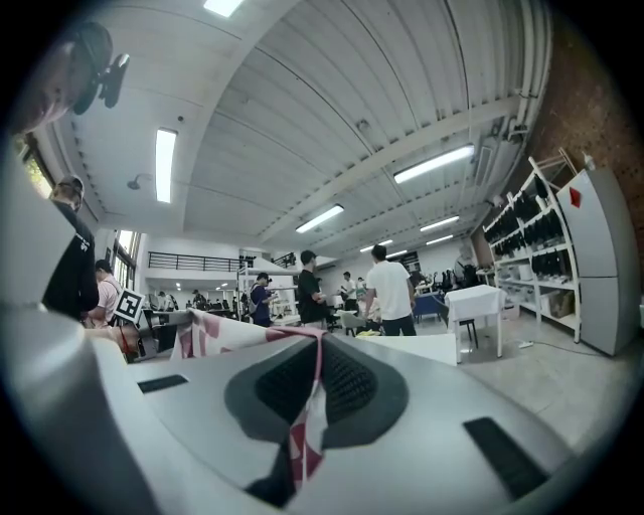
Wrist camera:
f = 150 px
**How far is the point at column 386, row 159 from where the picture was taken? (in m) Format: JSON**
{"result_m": 1.814}

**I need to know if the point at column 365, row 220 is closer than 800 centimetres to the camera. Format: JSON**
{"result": true}

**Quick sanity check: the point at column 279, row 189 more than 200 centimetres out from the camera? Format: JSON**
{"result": true}

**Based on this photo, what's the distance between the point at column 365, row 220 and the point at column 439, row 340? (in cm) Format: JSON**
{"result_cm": 378.5}

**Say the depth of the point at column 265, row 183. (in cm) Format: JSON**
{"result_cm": 218.5}

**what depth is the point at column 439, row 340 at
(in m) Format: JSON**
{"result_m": 0.678}

